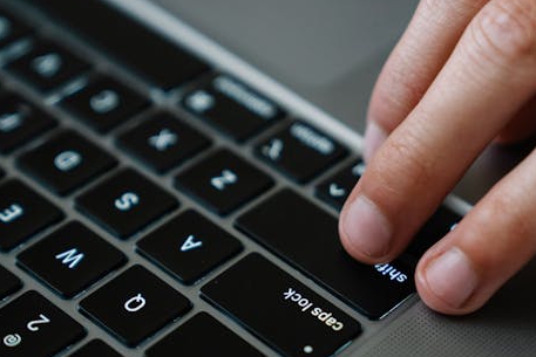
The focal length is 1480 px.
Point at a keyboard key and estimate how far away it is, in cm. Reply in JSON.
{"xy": [325, 253], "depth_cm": 31.3}
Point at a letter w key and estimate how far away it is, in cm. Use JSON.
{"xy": [70, 259], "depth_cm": 31.3}
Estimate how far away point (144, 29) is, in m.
0.373
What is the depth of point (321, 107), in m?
0.348
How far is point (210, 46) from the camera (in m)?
0.366
